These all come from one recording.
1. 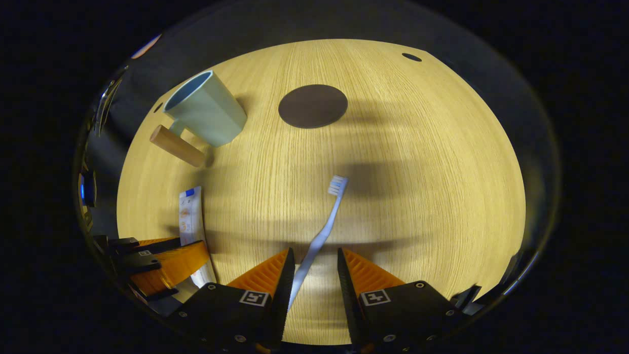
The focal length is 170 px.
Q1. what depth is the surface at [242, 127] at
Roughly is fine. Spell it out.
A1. one hundred eighty-four millimetres

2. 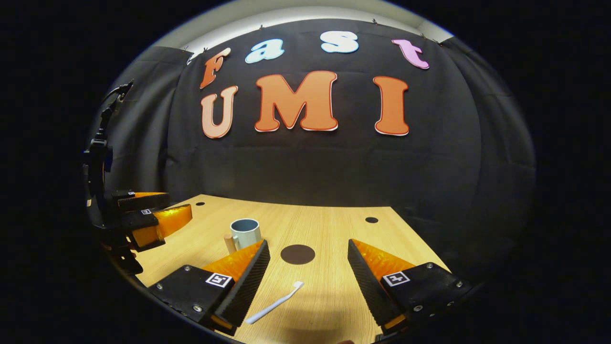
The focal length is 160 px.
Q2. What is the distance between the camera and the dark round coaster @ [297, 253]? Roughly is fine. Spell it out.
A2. three hundred thirty-eight millimetres

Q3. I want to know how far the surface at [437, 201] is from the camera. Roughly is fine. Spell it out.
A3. five hundred forty-nine millimetres

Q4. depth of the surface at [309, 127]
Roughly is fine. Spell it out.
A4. five hundred eighty-three millimetres

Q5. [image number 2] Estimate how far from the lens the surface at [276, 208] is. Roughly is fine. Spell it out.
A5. six hundred sixty millimetres

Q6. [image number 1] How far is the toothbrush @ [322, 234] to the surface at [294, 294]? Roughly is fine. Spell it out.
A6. eighty millimetres

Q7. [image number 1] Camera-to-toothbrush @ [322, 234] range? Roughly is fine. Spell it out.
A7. one hundred thirty-four millimetres

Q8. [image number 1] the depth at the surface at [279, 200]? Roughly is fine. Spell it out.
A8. one hundred fifty millimetres

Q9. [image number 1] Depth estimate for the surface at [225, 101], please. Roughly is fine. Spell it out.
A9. one hundred thirty-eight millimetres

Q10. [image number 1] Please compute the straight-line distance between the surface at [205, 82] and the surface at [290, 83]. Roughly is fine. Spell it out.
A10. one hundred forty-five millimetres

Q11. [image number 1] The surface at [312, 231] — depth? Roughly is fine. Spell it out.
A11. one hundred thirty-seven millimetres

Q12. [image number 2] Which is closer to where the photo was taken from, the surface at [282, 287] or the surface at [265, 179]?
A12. the surface at [282, 287]

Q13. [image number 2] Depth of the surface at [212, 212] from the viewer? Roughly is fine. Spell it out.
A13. five hundred fifty-one millimetres

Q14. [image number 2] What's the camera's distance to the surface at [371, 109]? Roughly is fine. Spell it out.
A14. five hundred seven millimetres

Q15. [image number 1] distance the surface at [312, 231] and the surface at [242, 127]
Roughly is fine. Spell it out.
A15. one hundred sixty-four millimetres

